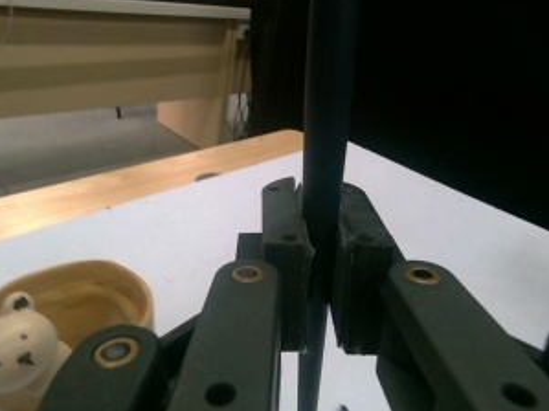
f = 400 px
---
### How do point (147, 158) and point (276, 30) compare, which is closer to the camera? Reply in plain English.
In this photo, of point (147, 158) and point (276, 30), the one closer to the camera is point (276, 30).

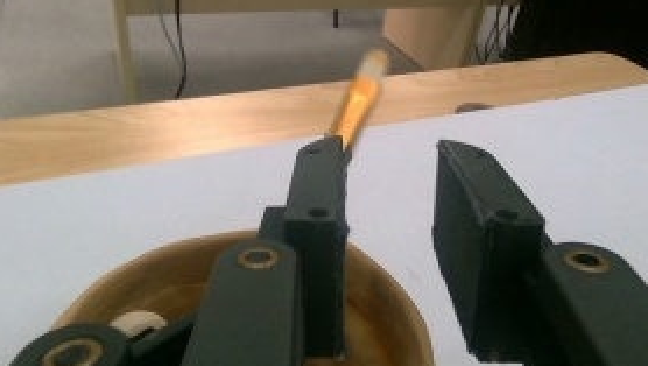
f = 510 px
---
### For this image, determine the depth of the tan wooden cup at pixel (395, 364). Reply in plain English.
The tan wooden cup at pixel (395, 364) has a depth from the camera of 0.4 feet.

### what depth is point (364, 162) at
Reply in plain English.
Seen from the camera, point (364, 162) lies at a depth of 1.0 feet.

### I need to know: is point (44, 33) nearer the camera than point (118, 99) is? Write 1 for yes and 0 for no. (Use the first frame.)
1

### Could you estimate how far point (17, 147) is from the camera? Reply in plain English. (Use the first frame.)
The range from the camera to point (17, 147) is 6.1 feet.

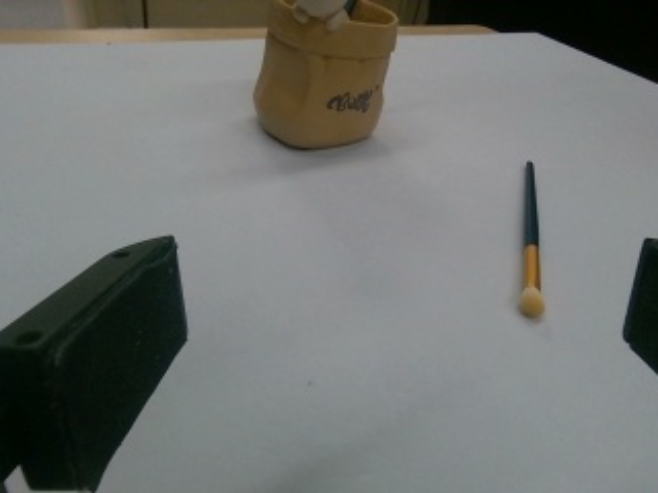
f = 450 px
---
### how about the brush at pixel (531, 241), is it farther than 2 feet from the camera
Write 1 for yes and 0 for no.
0

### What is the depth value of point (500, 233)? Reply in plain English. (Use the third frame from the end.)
Point (500, 233) lies at roughly 1.5 feet from the camera.

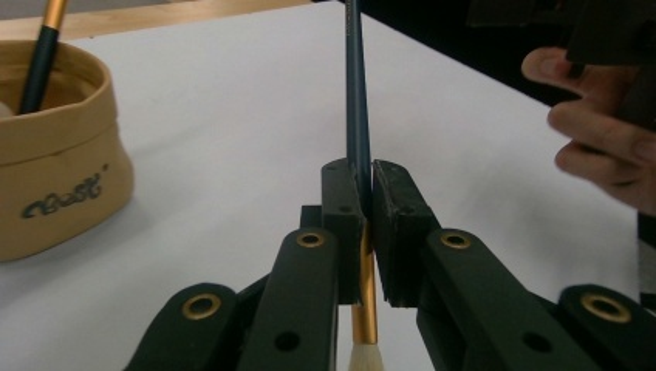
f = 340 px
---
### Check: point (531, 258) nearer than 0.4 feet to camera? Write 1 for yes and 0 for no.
0

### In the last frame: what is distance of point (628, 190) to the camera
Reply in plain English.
Point (628, 190) is at a depth of 0.7 feet.

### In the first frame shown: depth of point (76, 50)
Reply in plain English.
Point (76, 50) has a depth from the camera of 4.5 feet.

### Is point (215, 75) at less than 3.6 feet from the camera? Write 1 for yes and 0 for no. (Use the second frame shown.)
0

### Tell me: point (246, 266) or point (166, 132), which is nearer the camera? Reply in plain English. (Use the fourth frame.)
In the depth comparison of point (246, 266) and point (166, 132), the closer one is point (246, 266).

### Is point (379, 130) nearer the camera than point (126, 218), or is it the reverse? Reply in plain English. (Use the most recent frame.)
Out of point (379, 130) and point (126, 218), closest to the camera is point (126, 218).

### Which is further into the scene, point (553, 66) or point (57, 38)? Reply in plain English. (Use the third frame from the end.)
When point (553, 66) and point (57, 38) are compared by camera distance, the farther is point (57, 38).

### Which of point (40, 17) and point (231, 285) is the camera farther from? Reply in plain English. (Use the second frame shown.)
Of point (40, 17) and point (231, 285), the more remote from the camera is point (40, 17).

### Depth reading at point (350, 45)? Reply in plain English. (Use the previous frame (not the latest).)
The camera is separated from point (350, 45) by 0.8 feet.

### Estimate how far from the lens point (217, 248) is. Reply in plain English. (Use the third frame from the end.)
Along the camera's viewing axis, point (217, 248) is 0.4 feet out.

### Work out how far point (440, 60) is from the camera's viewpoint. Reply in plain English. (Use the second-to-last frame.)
The distance between the lens and point (440, 60) is 1.6 feet.

